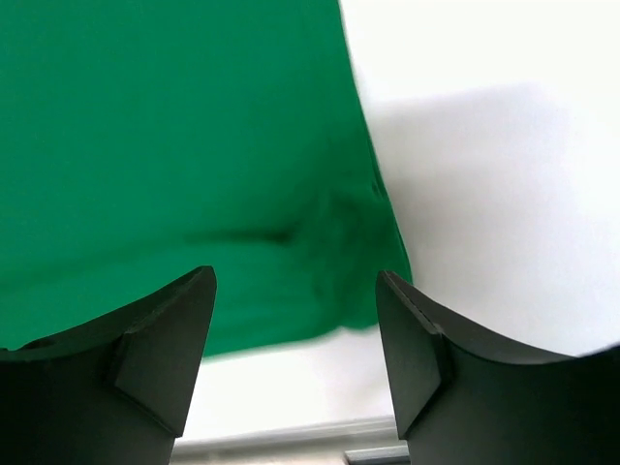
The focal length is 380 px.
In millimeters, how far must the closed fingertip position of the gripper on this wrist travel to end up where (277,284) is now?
113

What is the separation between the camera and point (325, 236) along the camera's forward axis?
0.792 feet

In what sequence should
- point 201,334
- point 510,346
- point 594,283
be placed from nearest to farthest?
point 510,346 → point 201,334 → point 594,283

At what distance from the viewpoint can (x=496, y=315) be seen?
25.9 centimetres

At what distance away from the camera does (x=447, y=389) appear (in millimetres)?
74

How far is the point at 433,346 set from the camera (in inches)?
3.20

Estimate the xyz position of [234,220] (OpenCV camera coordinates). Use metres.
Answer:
(-0.048, -0.011, 0.241)

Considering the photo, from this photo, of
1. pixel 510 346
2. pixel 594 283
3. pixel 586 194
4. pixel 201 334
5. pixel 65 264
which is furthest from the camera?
pixel 65 264

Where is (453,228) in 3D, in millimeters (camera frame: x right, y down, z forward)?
(88, -6, 231)

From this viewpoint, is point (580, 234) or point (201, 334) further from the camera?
point (580, 234)

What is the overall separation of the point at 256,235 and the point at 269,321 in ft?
0.23

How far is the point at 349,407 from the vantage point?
1.026 feet

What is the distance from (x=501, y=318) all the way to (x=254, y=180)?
191 mm

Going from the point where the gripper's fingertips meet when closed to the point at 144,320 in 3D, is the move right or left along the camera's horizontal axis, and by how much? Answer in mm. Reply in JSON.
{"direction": "left", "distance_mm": 34}

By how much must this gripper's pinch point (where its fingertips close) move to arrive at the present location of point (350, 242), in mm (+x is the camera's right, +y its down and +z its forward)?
(32, -14, 92)

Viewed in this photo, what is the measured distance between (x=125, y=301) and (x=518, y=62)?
292 mm

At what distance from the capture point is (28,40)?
20.3 cm

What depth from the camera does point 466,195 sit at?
0.22m

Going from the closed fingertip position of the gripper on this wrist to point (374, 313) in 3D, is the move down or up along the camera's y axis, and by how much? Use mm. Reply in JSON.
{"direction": "down", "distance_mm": 36}

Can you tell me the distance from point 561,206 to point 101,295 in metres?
0.31

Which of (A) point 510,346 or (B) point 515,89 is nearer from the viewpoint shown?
(A) point 510,346

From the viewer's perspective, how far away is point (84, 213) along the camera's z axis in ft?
0.81

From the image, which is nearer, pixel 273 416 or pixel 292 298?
pixel 292 298

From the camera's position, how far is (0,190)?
0.807ft

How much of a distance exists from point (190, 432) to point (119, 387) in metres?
0.32

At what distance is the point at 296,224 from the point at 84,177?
0.448 feet

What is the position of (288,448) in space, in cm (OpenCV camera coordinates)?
(-2.0, 19.1, 34.4)
